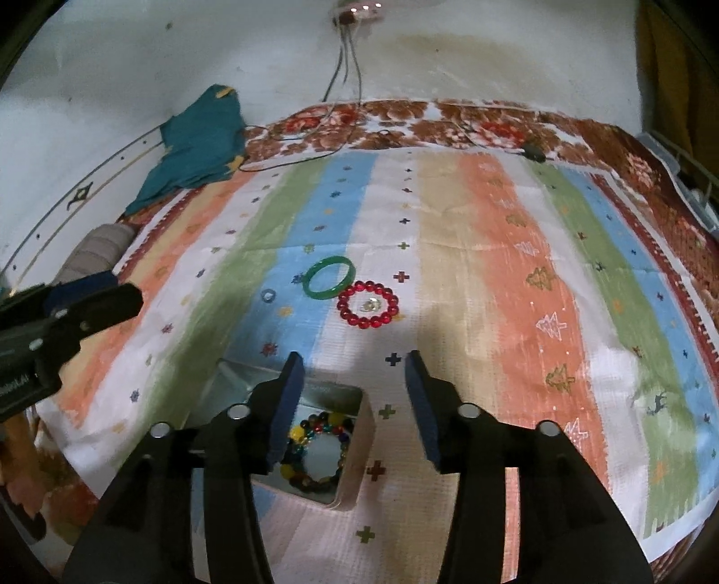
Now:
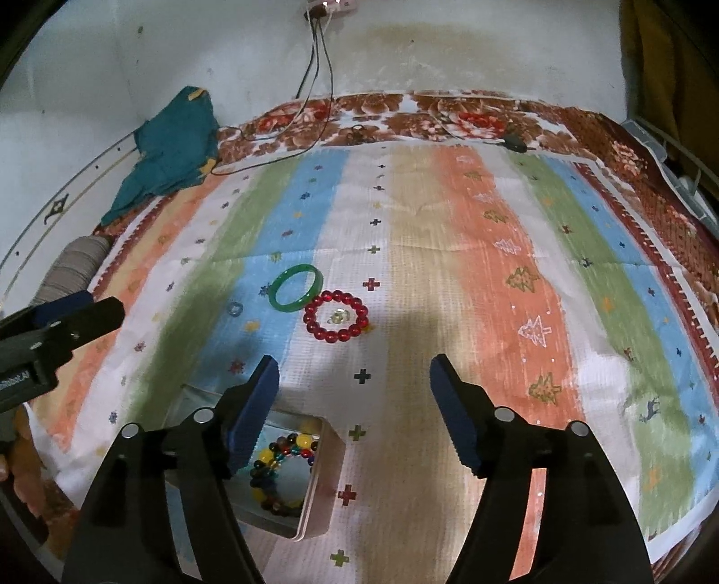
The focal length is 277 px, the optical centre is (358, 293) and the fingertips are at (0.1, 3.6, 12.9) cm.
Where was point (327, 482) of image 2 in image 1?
[357, 459]
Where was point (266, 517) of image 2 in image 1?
[294, 494]
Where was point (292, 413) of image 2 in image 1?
[327, 391]
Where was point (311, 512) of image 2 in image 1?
[340, 489]
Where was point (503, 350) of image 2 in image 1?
[523, 342]
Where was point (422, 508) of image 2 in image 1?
[447, 486]
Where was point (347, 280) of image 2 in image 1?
[379, 272]
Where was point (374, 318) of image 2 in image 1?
[404, 307]
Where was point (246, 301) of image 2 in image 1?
[279, 288]
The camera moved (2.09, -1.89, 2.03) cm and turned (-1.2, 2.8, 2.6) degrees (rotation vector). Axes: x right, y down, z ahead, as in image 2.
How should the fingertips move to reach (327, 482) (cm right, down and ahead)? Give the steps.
In image 1: (357, 459)
Lens distortion: too large to triangulate
Depth ≈ 16.5 cm
Right of the camera ≈ -2.2 cm
Down from the camera ≈ 13.6 cm
From the fingertips = (right, down, depth) - fingertips = (-2.2, 13.6, 16.5) - (0.1, 3.6, 12.9) = (-2.3, 10.0, 3.6) cm
Between the fingers? no
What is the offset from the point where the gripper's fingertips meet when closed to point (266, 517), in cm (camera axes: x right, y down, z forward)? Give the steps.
In image 1: (294, 494)
Lens distortion: too large to triangulate
Depth ≈ 16.9 cm
Right of the camera ≈ -7.9 cm
Down from the camera ≈ 19.1 cm
From the fingertips = (right, down, depth) - fingertips = (-7.9, 19.1, 16.9) - (0.1, 3.6, 12.9) = (-8.0, 15.5, 4.0) cm
Between the fingers? no
